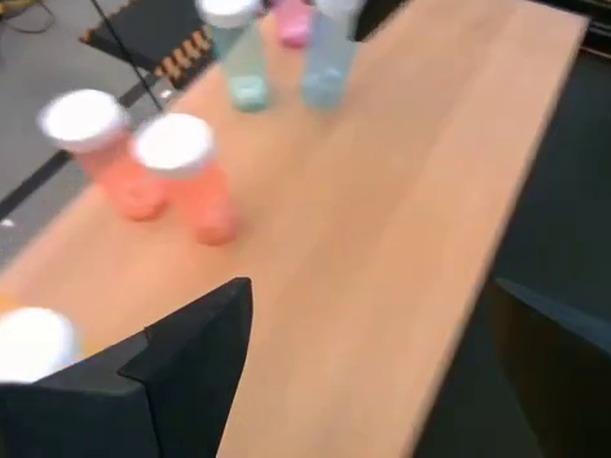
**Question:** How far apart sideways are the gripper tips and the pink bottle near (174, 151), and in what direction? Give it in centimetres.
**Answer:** left: 6.8 cm

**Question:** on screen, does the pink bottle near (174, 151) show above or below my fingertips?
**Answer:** above

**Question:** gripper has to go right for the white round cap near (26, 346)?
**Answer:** nope

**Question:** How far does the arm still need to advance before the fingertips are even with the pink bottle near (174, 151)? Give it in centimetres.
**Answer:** ~5.4 cm

